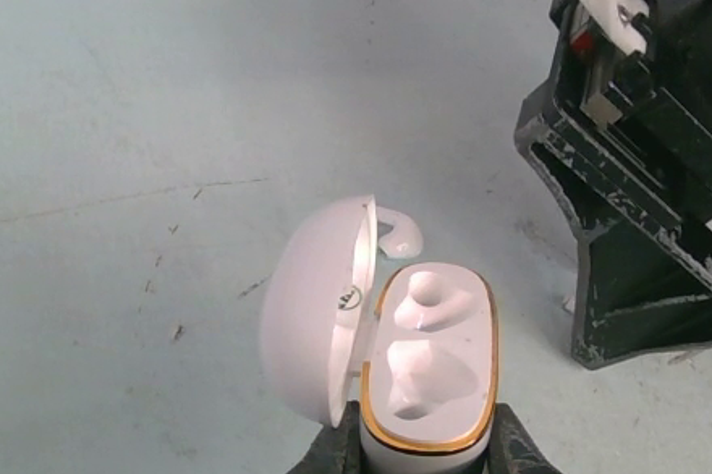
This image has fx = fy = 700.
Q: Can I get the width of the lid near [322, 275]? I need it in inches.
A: 0.6 inches
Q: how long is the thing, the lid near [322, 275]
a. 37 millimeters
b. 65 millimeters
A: a. 37 millimeters
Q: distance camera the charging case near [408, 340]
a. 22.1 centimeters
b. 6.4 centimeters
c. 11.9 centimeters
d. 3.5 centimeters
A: c. 11.9 centimeters
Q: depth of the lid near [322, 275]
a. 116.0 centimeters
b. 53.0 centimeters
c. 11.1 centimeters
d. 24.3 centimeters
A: c. 11.1 centimeters
